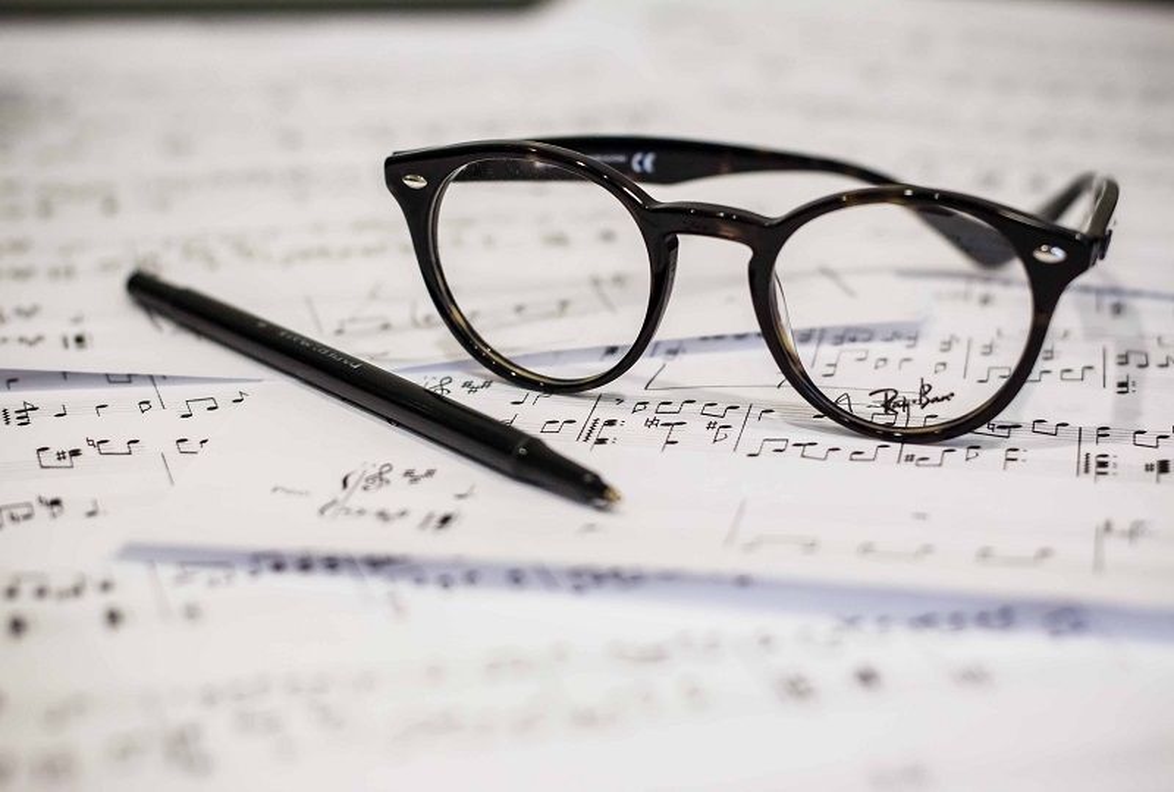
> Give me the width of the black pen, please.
~8 millimetres.
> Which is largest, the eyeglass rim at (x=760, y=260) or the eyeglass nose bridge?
The eyeglass rim.
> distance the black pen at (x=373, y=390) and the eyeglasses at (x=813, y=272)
~113 millimetres.
